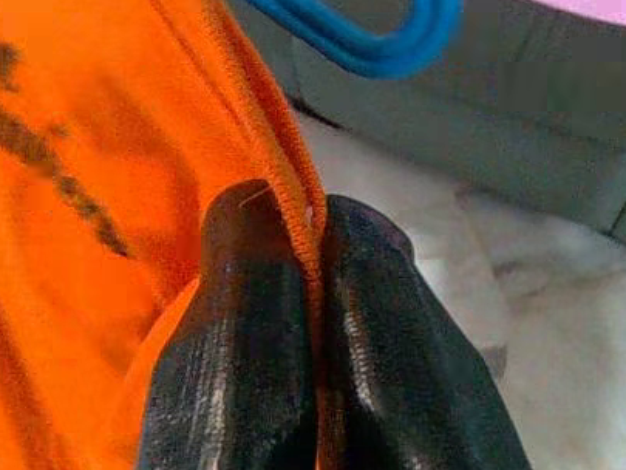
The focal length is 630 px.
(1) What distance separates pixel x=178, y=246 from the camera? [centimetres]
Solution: Approximately 12.7 cm
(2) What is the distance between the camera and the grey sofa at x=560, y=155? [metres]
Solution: Approximately 0.855 m
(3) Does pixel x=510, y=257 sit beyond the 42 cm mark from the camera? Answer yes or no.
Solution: Yes
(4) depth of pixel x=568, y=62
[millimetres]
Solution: Approximately 711 mm
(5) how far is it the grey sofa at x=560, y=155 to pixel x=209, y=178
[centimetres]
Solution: Approximately 83.0 cm
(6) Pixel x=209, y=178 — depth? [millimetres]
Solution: Approximately 106 mm
